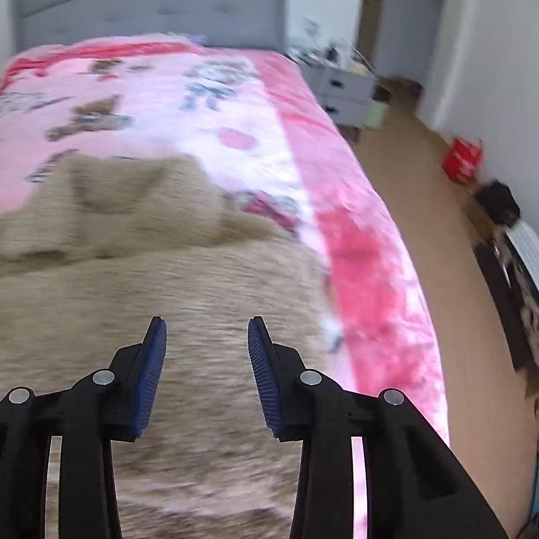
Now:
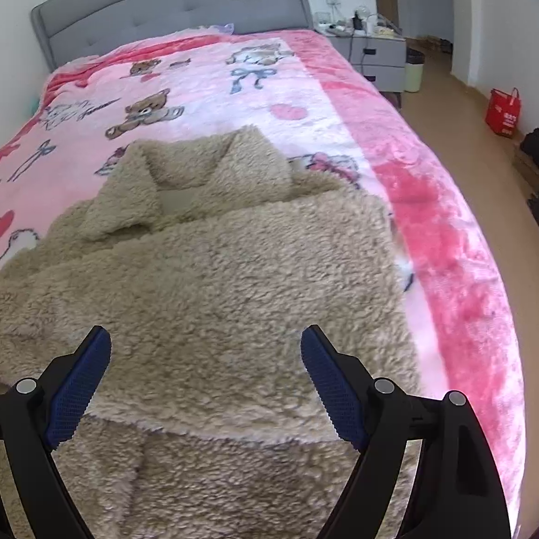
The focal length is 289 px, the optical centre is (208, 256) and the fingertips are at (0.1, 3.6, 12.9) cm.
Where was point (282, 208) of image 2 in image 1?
[202, 254]
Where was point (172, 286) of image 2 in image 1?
[74, 333]
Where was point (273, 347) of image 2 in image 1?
[172, 416]
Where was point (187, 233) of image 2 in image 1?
[97, 273]
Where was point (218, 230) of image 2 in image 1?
[129, 273]
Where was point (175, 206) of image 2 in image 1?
[95, 235]
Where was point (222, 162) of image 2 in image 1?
[151, 191]
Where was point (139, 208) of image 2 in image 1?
[56, 233]
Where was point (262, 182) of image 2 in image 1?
[187, 220]
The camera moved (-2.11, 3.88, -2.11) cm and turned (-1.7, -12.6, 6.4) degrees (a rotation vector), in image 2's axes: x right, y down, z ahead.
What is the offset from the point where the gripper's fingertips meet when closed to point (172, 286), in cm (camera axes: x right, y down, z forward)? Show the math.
Match in image 1: (74, 333)
Lens distortion: too large to triangulate
Estimated depth: about 25.7 cm
Right of the camera = (x - centre x) * depth / focal length = (172 - 208) * 25.7 / 289 = -3.2 cm
Down from the camera = (y - centre y) * depth / focal length = (286 - 256) * 25.7 / 289 = 2.7 cm
Offset = (right, down, depth) - fingertips = (-3.2, 2.7, 25.7) - (0.1, 3.6, 12.9) = (-3.3, -0.9, 12.8) cm
Between the fingers? no
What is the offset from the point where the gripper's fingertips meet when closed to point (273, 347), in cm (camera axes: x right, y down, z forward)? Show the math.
Match in image 1: (172, 416)
Lens distortion: too large to triangulate
Estimated depth: about 21.3 cm
Right of the camera: about 5.1 cm
Down from the camera: about 7.1 cm
Offset = (right, down, depth) - fingertips = (5.1, 7.1, 21.3) - (0.1, 3.6, 12.9) = (5.0, 3.5, 8.4) cm
Between the fingers? no
